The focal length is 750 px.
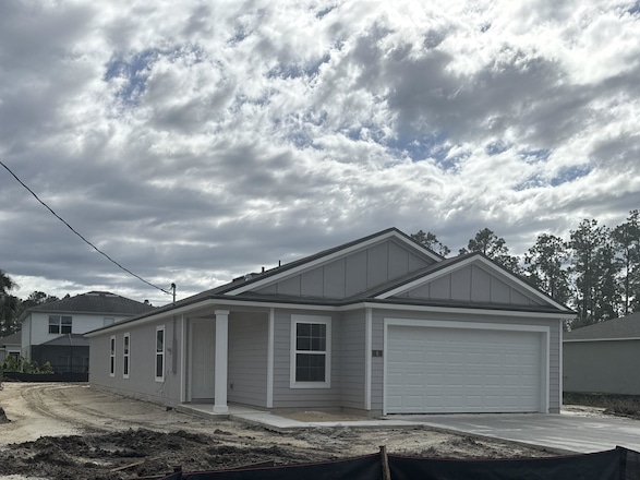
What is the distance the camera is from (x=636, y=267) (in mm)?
62006

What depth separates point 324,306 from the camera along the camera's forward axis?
19375mm

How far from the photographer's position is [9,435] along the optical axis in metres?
14.8

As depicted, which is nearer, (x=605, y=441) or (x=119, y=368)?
(x=605, y=441)

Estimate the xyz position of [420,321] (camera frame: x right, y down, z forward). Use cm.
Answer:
(259, 210, 1923)

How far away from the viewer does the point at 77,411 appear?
21641mm

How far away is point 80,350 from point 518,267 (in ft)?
129

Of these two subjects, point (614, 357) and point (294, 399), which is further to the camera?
point (614, 357)

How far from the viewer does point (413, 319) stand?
1914 centimetres

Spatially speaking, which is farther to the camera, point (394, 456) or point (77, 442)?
point (77, 442)

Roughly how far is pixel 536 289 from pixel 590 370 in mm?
12626

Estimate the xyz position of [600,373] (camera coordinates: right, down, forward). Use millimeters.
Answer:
(11790, 5622, 31181)

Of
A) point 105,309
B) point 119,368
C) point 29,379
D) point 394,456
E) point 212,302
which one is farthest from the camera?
point 105,309

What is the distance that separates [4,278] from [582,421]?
40.0 metres

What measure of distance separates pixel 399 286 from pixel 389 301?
0.74m

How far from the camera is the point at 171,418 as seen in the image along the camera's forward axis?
18.6m

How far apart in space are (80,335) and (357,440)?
150 ft

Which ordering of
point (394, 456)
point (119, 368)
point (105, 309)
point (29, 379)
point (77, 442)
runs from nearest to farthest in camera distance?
point (394, 456), point (77, 442), point (119, 368), point (29, 379), point (105, 309)

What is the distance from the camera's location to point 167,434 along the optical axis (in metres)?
13.9

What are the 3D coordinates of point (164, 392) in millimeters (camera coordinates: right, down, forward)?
(-4794, 4680, 22998)

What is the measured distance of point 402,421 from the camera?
17160 mm

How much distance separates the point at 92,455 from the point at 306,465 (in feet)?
23.8

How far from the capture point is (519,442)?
1353 centimetres
